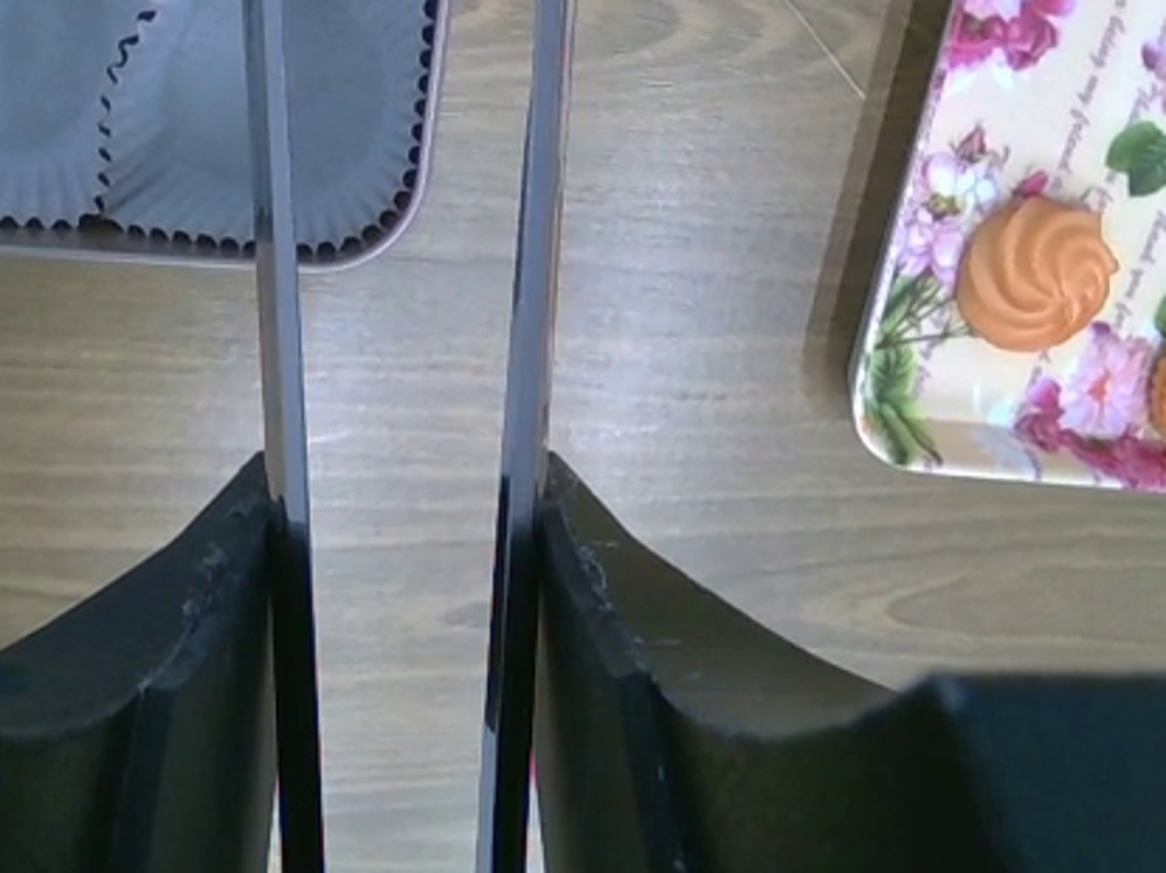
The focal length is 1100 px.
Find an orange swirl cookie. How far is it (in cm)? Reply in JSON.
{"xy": [1035, 283], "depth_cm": 28.1}
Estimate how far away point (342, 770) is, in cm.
31.8
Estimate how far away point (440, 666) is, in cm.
31.2
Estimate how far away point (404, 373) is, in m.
0.28
